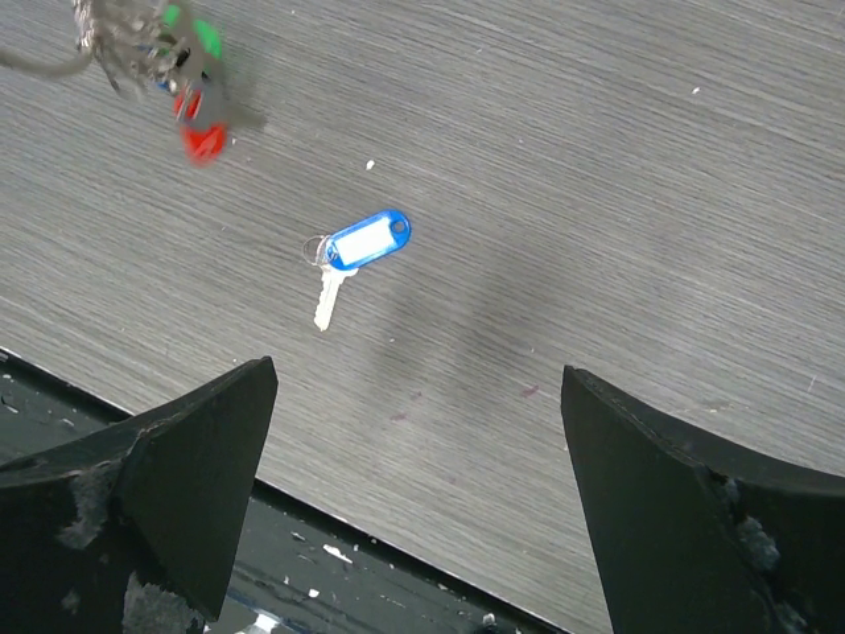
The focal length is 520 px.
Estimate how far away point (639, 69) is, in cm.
26.4
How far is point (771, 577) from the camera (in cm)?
6.3
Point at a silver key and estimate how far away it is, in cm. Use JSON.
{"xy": [333, 278], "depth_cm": 28.7}
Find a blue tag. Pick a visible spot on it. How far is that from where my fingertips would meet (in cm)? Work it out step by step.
Where the fingertips would meet: at (414, 379), depth ~ 14.9 cm
Blue tag: at (383, 234), depth ~ 27.9 cm
Ahead = object depth - fingertip depth = 27.9 - 14.9 = 13.0 cm
Right of the fingertips ~ -1.9 cm
Down from the fingertips ~ -6.2 cm
Distance = sqrt(ahead**2 + right**2 + down**2) = sqrt(13.0**2 + (-1.9)**2 + (-6.2)**2) = 14.5 cm
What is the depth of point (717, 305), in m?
0.27
